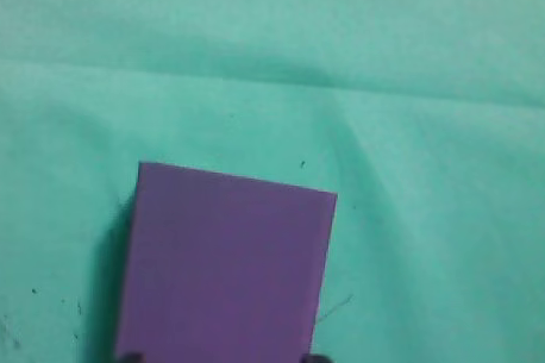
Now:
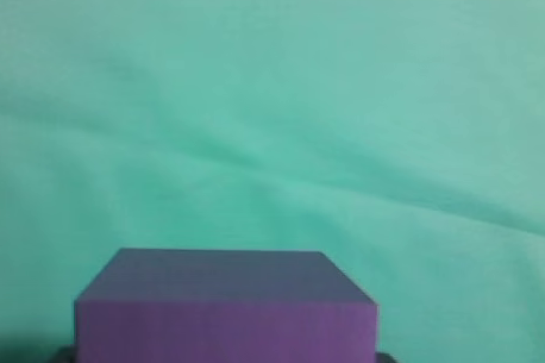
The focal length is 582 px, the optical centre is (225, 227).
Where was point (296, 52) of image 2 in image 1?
out of view
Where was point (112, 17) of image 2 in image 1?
out of view
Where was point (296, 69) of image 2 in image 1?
out of view
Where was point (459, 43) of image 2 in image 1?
out of view
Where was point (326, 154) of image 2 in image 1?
[51, 25]
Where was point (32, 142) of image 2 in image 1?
out of view
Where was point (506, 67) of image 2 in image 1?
out of view
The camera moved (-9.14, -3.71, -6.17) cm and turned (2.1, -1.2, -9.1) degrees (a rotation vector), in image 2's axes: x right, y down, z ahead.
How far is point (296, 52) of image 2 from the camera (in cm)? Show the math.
Same point in image 1: out of view, so can't triangulate
Estimated depth ≈ 26.6 cm
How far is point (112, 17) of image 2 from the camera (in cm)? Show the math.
Same point in image 1: out of view, so can't triangulate
Estimated depth ≈ 26.4 cm
